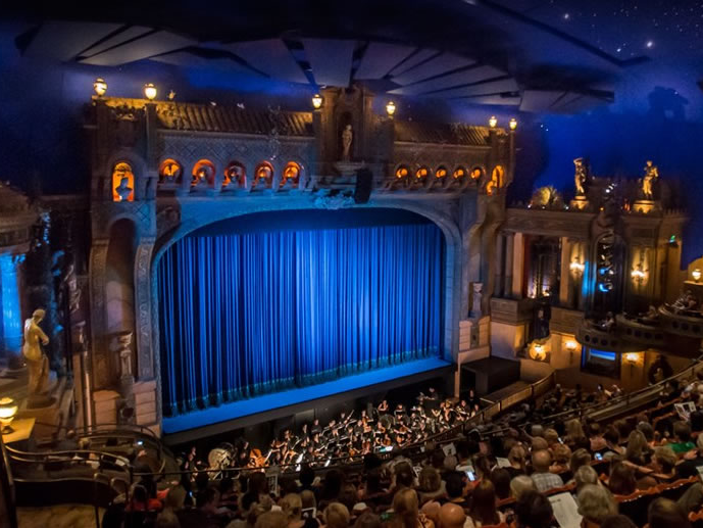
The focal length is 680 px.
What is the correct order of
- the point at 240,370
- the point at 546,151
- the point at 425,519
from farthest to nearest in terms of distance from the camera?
the point at 546,151 > the point at 240,370 > the point at 425,519

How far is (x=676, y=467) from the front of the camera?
5.42 meters

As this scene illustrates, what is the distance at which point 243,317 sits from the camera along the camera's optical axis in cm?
1976

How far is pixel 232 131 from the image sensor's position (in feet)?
54.3

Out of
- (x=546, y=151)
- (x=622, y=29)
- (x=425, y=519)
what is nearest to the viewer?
(x=425, y=519)

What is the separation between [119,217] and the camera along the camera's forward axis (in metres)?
15.5

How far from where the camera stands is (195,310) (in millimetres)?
18943

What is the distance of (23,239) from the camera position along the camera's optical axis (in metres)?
11.7

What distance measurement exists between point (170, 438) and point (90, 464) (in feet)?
21.9

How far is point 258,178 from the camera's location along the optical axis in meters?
17.5

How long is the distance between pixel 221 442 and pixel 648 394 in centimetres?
1081

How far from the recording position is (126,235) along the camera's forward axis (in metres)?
16.2

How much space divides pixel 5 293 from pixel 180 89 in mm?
6751

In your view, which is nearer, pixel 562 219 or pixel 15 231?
pixel 15 231

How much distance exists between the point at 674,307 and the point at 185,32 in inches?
562

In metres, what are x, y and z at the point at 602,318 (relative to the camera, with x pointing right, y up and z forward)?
(7.89, -1.70, 20.79)

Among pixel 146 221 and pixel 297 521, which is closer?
pixel 297 521

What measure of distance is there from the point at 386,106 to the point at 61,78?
852 centimetres

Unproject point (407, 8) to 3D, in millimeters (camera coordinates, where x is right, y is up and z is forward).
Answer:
(1074, 4829, 12862)

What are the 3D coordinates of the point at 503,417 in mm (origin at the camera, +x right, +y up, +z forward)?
(3367, -3384, 14826)

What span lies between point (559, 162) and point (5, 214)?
59.9 feet

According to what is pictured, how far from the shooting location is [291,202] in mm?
18734

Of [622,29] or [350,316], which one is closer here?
[622,29]
